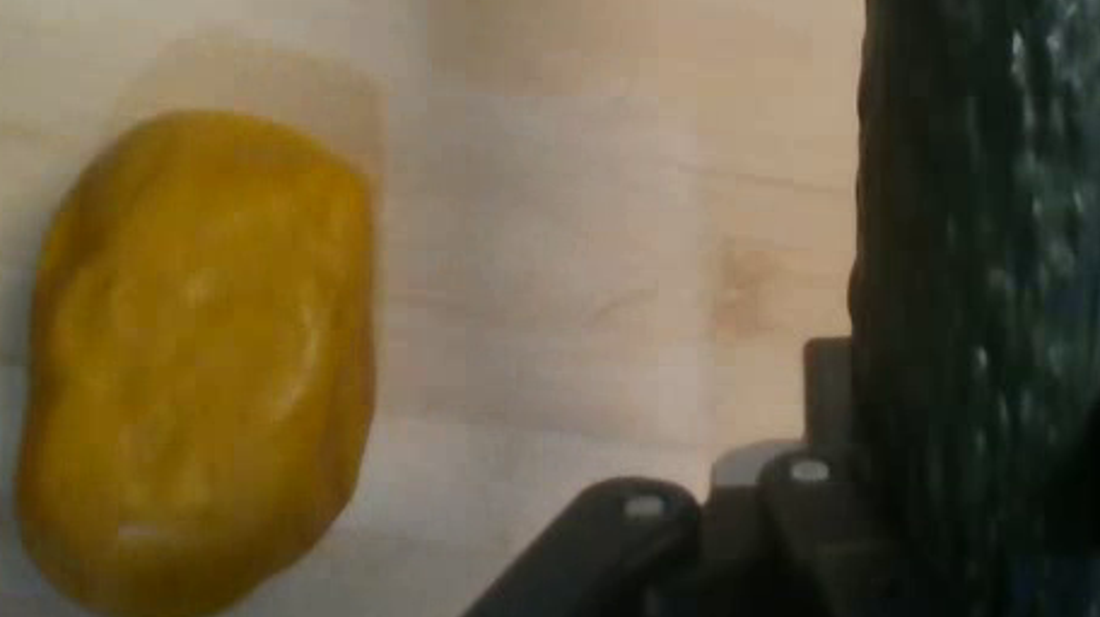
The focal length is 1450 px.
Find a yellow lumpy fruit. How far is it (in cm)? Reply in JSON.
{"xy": [203, 367], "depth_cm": 25.6}
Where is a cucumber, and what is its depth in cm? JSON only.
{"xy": [1024, 78], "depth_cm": 13.9}
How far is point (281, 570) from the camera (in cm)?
27.7
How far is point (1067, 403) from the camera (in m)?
0.147
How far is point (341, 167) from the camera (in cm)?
27.9
